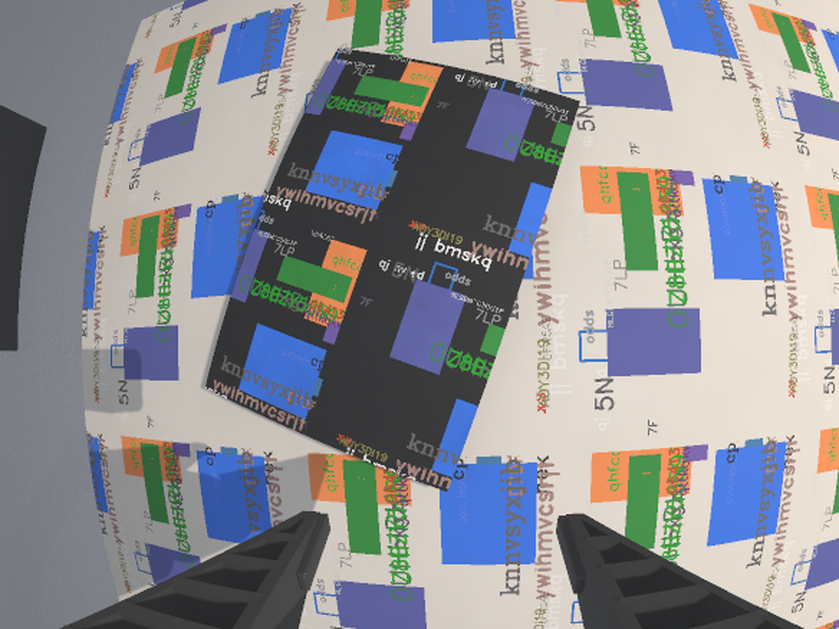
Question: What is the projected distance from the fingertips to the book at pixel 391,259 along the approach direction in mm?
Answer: 134 mm.

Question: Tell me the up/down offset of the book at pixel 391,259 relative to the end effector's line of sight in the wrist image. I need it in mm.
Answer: Up: 50 mm.

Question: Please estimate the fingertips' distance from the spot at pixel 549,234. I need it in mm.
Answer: 166 mm.

